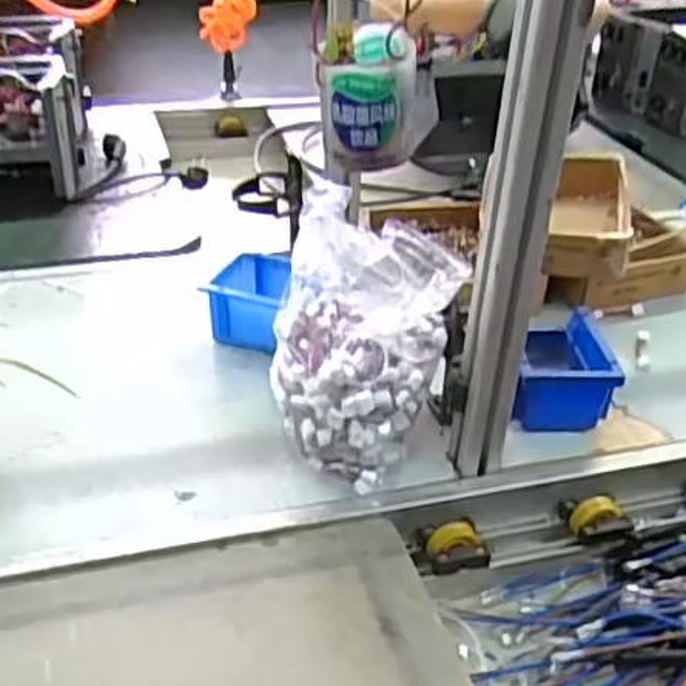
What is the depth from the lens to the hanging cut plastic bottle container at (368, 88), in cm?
55.9
